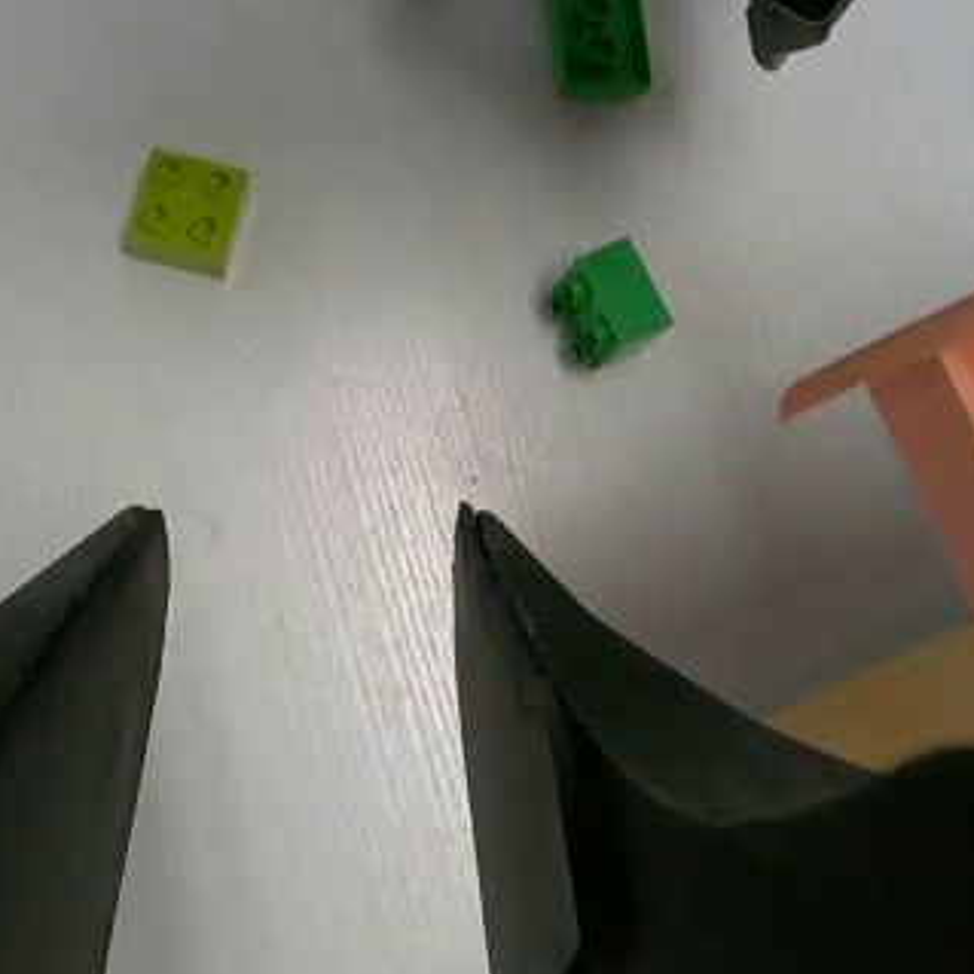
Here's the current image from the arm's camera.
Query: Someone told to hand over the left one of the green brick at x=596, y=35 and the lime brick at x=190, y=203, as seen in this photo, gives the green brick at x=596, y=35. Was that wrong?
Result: Yes.
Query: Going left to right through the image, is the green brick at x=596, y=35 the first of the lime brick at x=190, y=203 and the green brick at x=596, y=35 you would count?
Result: No.
